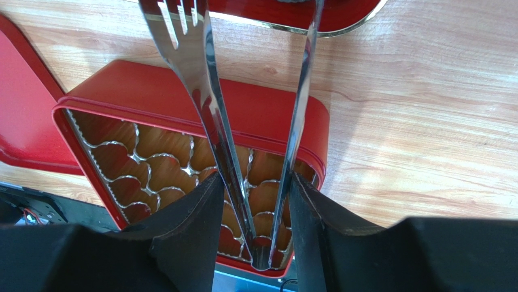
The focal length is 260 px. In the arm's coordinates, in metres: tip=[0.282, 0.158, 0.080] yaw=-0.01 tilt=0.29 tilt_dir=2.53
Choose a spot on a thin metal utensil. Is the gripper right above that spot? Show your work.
Thin metal utensil: pixel (294, 148)
Where the gripper would land: (276, 111)
Offset right in the image ≈ 0.020 m
Offset up in the image ≈ 0.014 m, ignoring height (the point only appears below the landing spot because of the viewpoint)
Image right, in the arm's axes = (cos(yaw), sin(yaw)) = (cos(-0.01), sin(-0.01)) = (1.000, -0.010)
Image up, in the arm's axes = (-sin(yaw), cos(yaw)) = (0.010, 1.000)
Move = offset right × image right + offset up × image up = 0.020 × (1.000, -0.010) + 0.014 × (0.010, 1.000) = (0.020, 0.014) m
Target = tip + move = (0.282, 0.158) + (0.020, 0.014) = (0.302, 0.172) m
Distance to move = √(0.020² + 0.014²) = 0.024 m
Lined up (within 0.02 m)? 0.024 ≥ 0.02, so no
